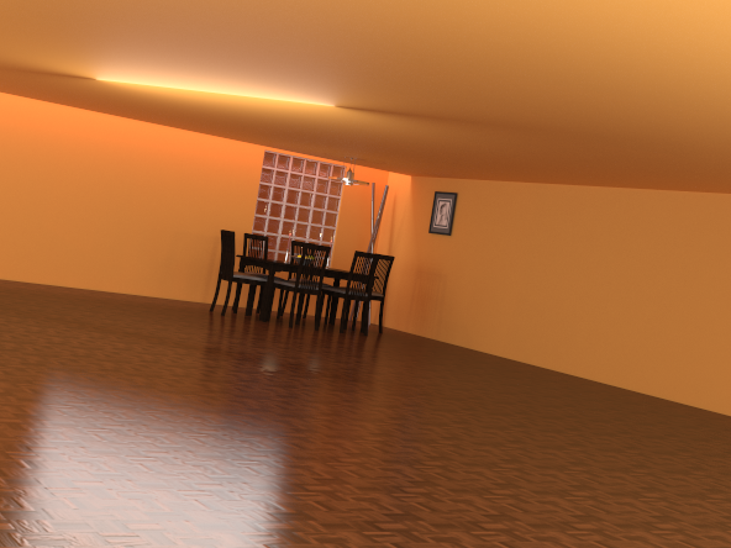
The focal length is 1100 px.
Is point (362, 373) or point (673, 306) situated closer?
point (362, 373)

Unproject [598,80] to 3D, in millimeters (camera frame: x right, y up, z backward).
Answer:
(1007, 842, -4848)

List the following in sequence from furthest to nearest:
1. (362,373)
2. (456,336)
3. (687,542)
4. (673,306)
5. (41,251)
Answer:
(456,336), (41,251), (673,306), (362,373), (687,542)

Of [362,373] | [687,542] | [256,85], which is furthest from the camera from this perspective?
[362,373]

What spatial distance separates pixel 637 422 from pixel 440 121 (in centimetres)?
232

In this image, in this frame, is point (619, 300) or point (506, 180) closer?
point (619, 300)

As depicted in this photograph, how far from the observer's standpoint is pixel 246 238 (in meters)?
11.1

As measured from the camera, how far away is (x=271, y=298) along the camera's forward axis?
34.4 ft

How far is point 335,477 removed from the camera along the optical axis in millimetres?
4006

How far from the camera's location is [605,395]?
8727 millimetres

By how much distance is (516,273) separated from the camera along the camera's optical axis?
1080cm

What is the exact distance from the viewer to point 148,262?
11.1 m

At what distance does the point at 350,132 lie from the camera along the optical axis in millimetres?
8576

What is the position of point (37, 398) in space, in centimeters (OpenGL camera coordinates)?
(-137, -52, -451)

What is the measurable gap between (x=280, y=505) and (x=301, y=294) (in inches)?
285

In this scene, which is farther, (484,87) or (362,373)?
(362,373)

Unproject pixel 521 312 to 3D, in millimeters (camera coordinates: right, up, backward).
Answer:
(1483, -368, -10688)

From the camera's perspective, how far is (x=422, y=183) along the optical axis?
12138 mm

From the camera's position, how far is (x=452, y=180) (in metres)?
11.7

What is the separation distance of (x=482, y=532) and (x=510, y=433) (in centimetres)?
229

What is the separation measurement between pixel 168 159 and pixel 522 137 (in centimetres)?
485

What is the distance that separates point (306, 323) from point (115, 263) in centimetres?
202

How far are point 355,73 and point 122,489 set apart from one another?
2935 millimetres
